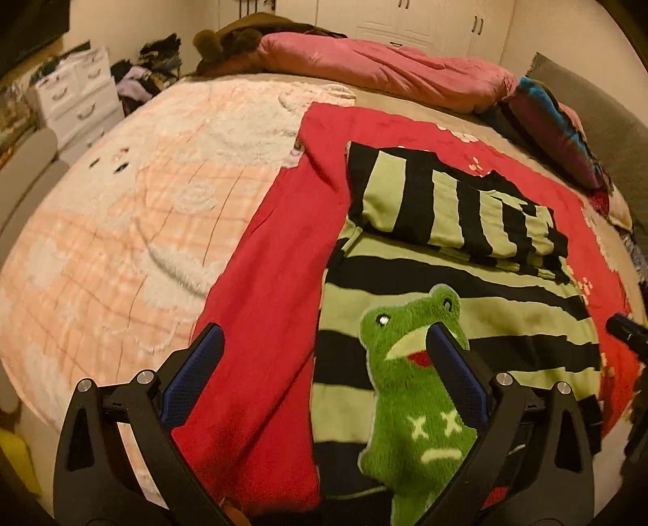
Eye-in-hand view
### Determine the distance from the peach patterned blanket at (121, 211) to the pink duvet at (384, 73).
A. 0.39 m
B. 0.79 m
B. 0.79 m

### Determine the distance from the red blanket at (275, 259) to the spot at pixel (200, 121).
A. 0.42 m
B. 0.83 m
A. 0.42 m

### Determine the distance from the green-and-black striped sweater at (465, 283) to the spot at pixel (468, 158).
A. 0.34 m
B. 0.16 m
A. 0.34 m

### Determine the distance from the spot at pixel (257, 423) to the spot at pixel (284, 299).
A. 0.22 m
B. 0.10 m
B. 0.10 m

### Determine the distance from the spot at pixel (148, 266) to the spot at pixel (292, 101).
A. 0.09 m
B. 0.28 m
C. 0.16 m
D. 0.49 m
D. 0.49 m

